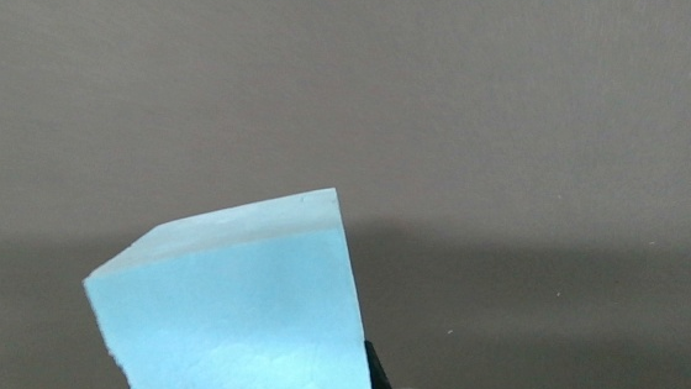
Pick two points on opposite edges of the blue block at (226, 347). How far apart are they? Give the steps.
True size: about 5.5 cm
Edges: (122, 368), (361, 321)
Size in pixels = sqrt((361 - 122)^2 + (368 - 321)^2) = 244 px
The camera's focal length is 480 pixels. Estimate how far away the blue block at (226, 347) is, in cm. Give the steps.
Distance = focal length * true size / size in pixels = 480 * 5.5 / 244 = 10.8 cm
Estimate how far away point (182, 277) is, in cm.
10.4
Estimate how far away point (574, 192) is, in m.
0.244
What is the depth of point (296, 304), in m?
0.107
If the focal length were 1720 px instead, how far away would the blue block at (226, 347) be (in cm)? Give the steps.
Distance = focal length * true size / size in pixels = 1720 * 5.5 / 244 = 38.8 cm
